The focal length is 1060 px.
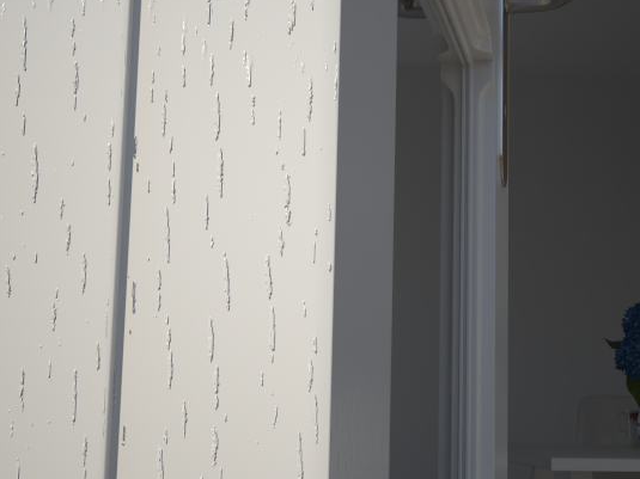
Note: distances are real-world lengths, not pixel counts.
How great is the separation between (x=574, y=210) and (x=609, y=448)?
3211 millimetres

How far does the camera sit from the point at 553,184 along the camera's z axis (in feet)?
18.5

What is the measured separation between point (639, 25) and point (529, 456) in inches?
132

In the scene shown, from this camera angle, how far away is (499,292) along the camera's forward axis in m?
0.74

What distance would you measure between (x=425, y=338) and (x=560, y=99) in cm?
151

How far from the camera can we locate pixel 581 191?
5649 millimetres

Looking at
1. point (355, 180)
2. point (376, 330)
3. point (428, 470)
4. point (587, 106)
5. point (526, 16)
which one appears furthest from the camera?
point (587, 106)

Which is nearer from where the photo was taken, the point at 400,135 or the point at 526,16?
the point at 526,16

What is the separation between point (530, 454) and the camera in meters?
2.18

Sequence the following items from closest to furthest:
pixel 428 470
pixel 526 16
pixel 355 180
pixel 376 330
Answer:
pixel 355 180
pixel 376 330
pixel 526 16
pixel 428 470

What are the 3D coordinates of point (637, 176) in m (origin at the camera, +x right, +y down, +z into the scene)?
(1.73, -0.35, 5.69)

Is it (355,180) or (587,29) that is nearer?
(355,180)

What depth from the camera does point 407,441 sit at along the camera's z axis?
17.6ft

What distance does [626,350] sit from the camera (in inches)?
97.9

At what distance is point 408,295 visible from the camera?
5485 millimetres

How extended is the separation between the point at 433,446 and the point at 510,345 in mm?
660

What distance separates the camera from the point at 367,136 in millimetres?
335

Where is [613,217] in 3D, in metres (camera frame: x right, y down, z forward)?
(1.58, -0.12, 5.64)

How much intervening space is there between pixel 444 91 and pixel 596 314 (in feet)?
16.5

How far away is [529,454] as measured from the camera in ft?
7.16

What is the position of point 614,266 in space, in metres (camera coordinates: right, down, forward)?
(1.58, 0.15, 5.60)

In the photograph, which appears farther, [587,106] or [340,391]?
[587,106]

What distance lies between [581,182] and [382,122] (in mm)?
5487
